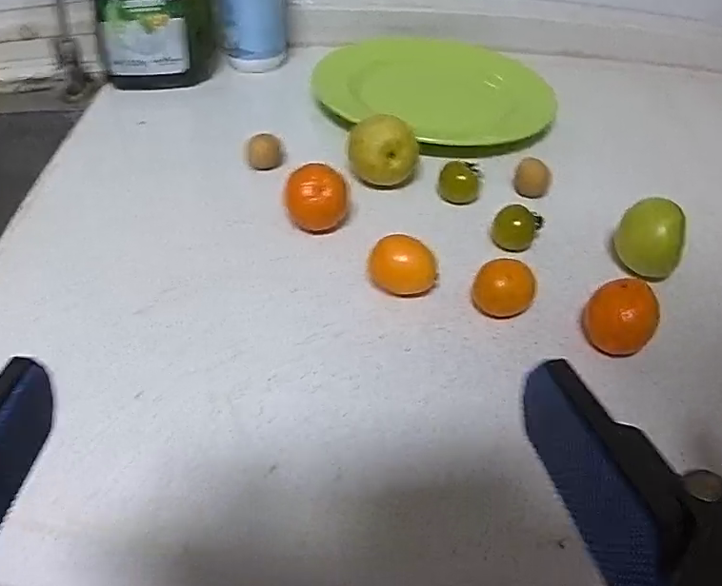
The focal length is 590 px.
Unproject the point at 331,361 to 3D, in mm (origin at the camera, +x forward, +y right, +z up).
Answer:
(292, -14, -34)

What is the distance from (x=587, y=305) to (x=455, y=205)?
127 millimetres

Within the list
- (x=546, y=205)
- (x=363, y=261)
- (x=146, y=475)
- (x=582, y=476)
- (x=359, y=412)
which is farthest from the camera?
(x=546, y=205)

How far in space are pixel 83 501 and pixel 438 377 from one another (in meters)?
0.176

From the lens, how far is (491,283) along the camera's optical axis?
0.306 metres

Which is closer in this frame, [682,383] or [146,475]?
[146,475]

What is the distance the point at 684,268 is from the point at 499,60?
0.994ft

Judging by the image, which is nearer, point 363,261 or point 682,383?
point 682,383

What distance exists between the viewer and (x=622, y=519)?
79mm

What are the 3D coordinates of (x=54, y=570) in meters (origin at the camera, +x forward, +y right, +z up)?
(0.197, -0.118, -0.119)

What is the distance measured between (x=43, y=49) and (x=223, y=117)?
297 mm

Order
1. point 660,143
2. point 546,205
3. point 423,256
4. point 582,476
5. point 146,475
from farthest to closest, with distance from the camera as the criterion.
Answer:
point 660,143 > point 546,205 > point 423,256 > point 146,475 > point 582,476

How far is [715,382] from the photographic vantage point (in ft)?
0.938

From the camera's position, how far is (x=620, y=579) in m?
0.077

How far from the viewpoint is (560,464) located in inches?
3.98

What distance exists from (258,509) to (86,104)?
0.459 meters

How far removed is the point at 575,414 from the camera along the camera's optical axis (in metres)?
0.096

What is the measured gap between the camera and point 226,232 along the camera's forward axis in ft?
1.182

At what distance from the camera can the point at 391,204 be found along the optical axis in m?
0.390

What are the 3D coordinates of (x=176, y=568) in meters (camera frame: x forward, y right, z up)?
(0.208, -0.069, -0.113)

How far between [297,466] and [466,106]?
1.200 ft

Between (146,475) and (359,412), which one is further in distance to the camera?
(359,412)

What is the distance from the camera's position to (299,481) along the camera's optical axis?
242 millimetres
